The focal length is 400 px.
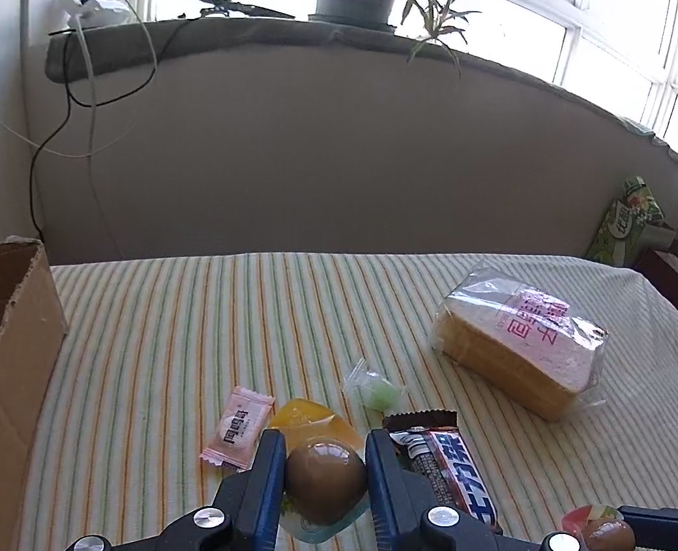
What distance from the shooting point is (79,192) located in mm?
507

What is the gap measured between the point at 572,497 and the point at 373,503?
0.157m

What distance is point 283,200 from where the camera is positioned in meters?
0.622

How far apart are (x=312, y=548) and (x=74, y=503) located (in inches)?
4.33

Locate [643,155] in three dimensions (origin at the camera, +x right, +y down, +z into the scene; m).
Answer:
(0.733, -0.325, 0.738)

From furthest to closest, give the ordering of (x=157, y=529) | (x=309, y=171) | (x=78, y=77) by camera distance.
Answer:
(x=309, y=171), (x=78, y=77), (x=157, y=529)

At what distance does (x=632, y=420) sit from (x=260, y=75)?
0.581 metres

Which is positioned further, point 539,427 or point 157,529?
point 539,427

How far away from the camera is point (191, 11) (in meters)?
0.848

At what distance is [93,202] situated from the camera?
0.521 m

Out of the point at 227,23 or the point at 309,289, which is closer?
the point at 309,289

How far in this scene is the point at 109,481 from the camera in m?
0.143

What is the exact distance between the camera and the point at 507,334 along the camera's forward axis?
21.4 centimetres

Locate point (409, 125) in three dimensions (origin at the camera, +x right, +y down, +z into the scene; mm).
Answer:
(112, -243, 608)

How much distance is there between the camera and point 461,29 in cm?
41.1

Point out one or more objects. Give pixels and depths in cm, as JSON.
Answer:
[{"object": "pink sachet", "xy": [238, 427], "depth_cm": 17.8}, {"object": "small green sweet", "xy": [378, 391], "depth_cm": 20.8}, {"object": "open cardboard box", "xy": [6, 375], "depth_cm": 12.7}, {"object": "packaged brown egg", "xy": [326, 482], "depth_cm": 9.9}, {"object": "bagged bread loaf", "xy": [519, 345], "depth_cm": 21.1}]

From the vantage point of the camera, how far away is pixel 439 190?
0.687m

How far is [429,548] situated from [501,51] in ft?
5.455
